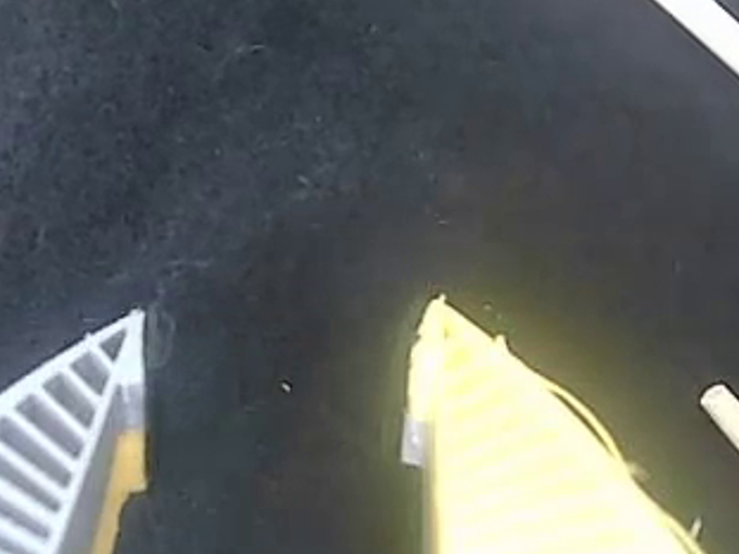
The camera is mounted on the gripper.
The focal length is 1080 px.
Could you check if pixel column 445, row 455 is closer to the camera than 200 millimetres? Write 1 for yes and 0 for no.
1

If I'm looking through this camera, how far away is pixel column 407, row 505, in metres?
0.161 metres

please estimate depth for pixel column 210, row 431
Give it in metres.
0.156 metres

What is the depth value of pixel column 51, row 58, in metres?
0.154 metres

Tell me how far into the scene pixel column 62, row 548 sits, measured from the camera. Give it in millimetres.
94 millimetres

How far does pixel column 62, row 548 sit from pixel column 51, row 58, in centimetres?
8.4 centimetres

